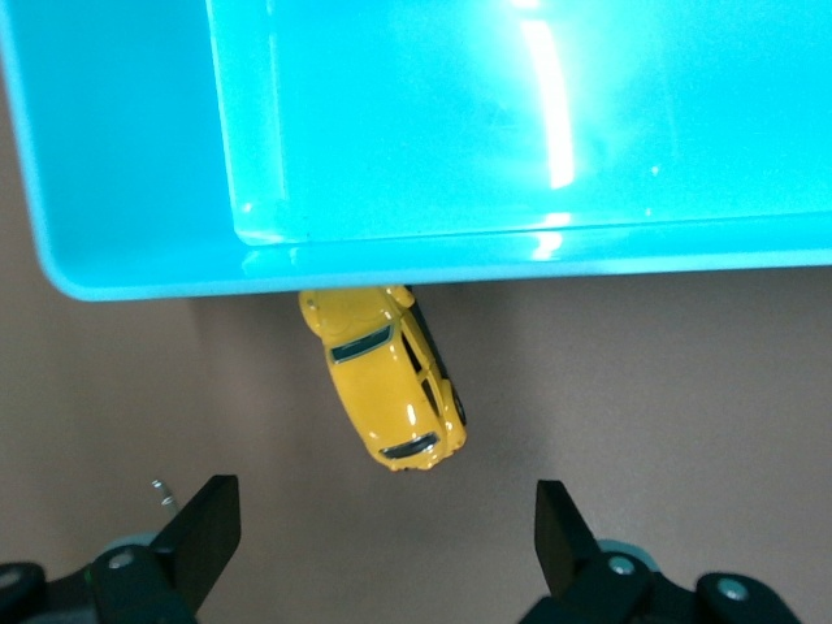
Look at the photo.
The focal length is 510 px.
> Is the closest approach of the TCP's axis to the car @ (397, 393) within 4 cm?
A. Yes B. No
A. Yes
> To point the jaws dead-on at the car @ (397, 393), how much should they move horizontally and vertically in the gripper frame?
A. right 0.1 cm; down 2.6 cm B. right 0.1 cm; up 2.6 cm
B. right 0.1 cm; up 2.6 cm
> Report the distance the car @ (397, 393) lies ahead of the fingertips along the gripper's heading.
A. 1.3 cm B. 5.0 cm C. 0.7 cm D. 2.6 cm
B. 5.0 cm
